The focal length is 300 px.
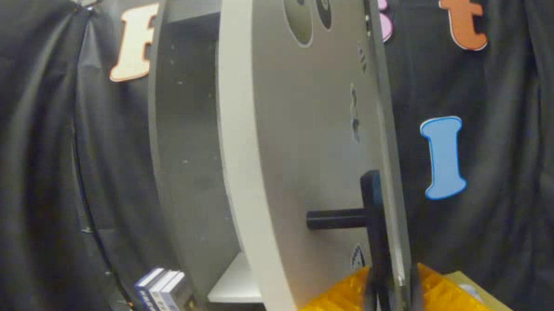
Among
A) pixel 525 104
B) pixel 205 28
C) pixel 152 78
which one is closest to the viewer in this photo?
pixel 152 78

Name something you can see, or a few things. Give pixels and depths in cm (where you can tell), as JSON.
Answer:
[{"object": "pale shelf board", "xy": [236, 284], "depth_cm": 54.7}, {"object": "tall white cabinet door", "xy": [276, 109]}, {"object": "short black peg", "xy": [336, 220]}]

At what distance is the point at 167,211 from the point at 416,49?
93.6 centimetres

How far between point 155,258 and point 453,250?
1.10 meters

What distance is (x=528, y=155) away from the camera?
88.8 cm

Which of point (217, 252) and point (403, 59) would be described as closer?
point (217, 252)

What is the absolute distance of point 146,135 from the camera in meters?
0.97

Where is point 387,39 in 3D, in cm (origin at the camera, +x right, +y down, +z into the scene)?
(34.6, -45.4, 91.3)

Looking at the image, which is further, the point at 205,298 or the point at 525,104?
the point at 525,104

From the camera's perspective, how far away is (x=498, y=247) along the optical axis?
3.053 feet

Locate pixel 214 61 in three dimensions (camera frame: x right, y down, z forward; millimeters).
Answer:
(-183, -273, 773)

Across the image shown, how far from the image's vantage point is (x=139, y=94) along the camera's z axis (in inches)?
38.45

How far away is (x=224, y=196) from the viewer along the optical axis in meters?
0.76

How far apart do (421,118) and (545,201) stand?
2.225 ft

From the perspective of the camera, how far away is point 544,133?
2.796 ft

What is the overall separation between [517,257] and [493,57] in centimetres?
99.3

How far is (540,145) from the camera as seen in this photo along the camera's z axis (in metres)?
0.87

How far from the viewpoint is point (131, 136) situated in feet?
3.21
